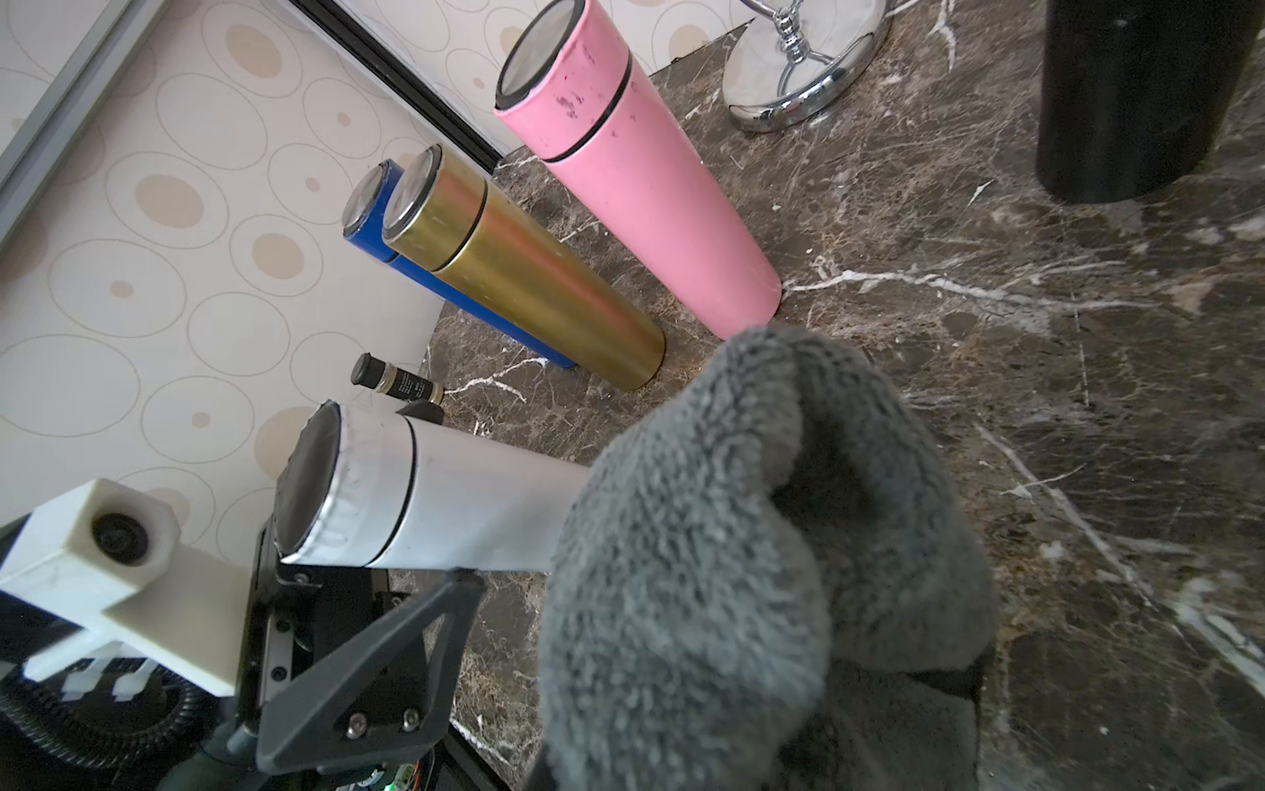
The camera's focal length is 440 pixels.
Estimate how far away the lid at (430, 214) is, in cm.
23.2
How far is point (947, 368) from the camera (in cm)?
25.1
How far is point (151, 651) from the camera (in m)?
0.154
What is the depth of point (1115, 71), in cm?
18.0
